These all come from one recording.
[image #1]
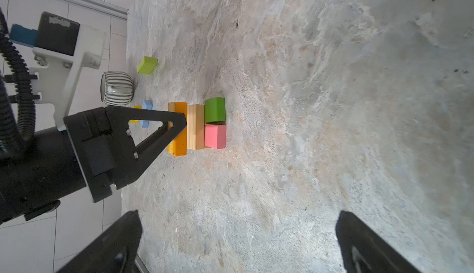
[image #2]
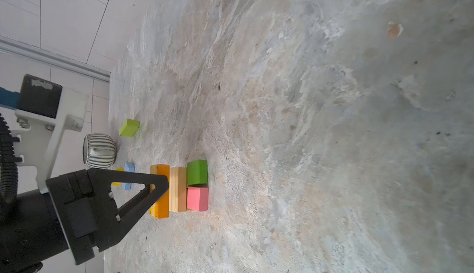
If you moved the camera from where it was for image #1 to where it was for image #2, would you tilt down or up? Up.
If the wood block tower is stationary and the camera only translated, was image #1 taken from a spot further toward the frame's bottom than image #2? Yes.
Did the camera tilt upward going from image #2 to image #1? No.
